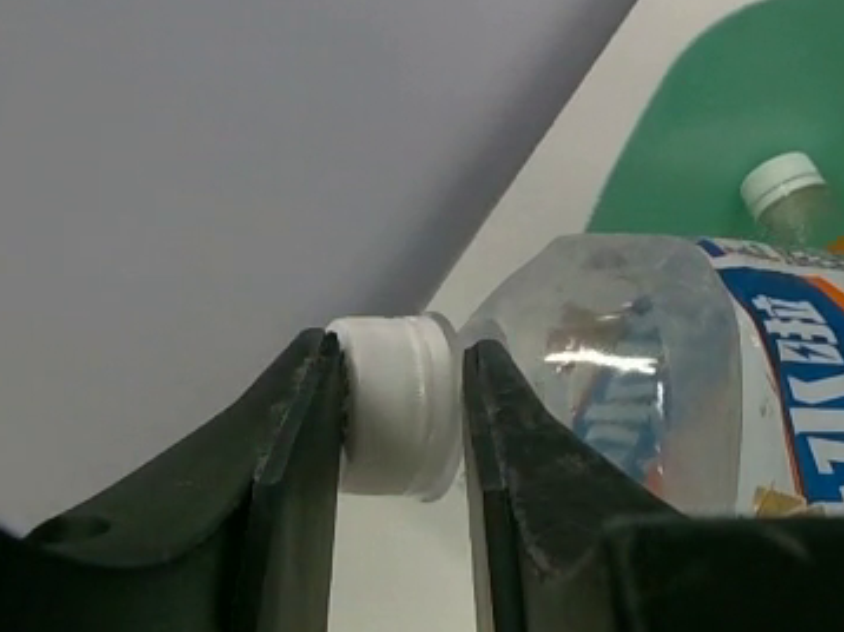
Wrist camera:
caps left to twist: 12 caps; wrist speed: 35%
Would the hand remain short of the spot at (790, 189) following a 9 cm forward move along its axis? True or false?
True
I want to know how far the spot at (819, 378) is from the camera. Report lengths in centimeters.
It's 16.8 cm away.
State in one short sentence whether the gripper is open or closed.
The gripper is partly open, with its jaws on either side of a white cap.
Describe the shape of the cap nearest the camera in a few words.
A short, wide cylinder
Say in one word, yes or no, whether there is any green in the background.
Yes
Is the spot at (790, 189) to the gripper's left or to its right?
Right for the spot at (790, 189).
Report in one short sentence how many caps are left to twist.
There are 12 caps left to twist.
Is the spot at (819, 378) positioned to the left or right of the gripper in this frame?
The answer is right.
